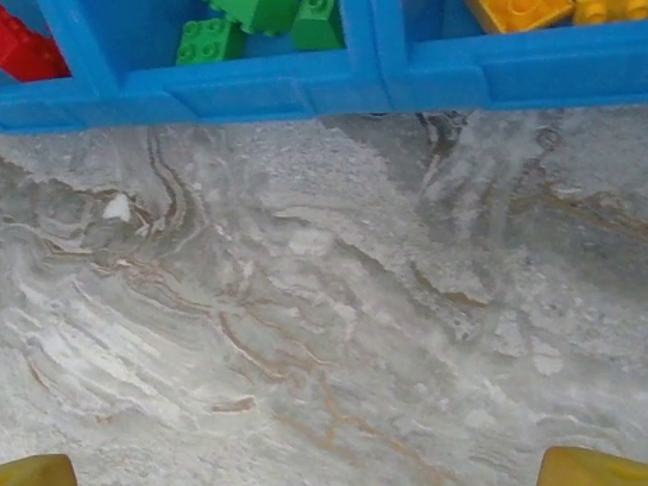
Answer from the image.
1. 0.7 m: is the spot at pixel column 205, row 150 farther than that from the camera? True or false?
false
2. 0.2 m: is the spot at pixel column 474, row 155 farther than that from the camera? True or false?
true
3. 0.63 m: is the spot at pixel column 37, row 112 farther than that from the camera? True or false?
false
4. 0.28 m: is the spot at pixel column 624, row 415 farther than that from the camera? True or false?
false
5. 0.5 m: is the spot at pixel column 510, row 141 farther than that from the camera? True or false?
false
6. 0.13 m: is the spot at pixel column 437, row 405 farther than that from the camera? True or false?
true
